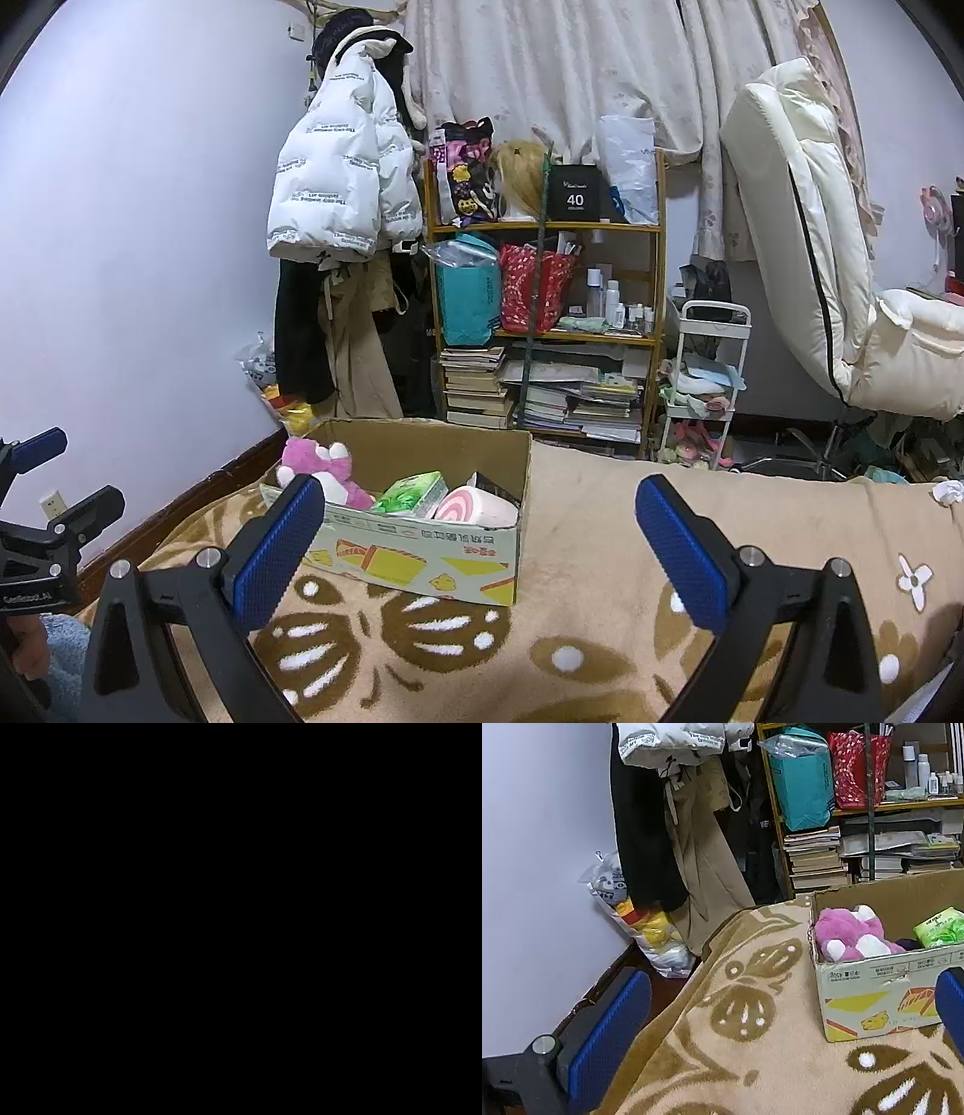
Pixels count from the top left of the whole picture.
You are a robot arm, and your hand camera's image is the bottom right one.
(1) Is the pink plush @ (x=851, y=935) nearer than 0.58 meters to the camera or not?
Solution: yes
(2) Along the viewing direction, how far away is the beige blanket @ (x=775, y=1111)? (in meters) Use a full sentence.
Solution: The beige blanket @ (x=775, y=1111) sits 0.298 meters from the camera.
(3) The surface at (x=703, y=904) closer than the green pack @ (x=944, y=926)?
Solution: no
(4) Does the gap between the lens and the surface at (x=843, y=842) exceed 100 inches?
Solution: no
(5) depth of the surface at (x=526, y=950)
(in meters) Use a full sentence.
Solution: The surface at (x=526, y=950) appears at a camera distance of 0.939 meters.
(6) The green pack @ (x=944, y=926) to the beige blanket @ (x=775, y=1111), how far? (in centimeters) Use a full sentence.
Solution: The green pack @ (x=944, y=926) and the beige blanket @ (x=775, y=1111) are 24.8 centimeters apart.
